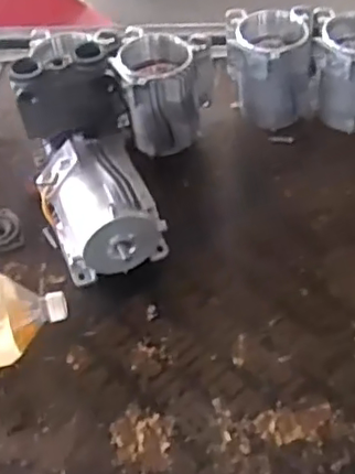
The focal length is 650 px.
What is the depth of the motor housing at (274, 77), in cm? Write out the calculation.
Edge pixels: (268, 9), (268, 130)
True size ≈ 17.4 cm
Size in pixels = 130 - 9 = 121 px
Distance from the camera = focal length · true size / size in pixels = 650 · 17.4 / 121 = 93.5 cm
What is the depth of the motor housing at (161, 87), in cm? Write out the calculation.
Edge pixels: (159, 32), (159, 156)
True size ≈ 17.2 cm
Size in pixels = 156 - 32 = 124 px
Distance from the camera = focal length · true size / size in pixels = 650 · 17.2 / 124 = 90.2 cm
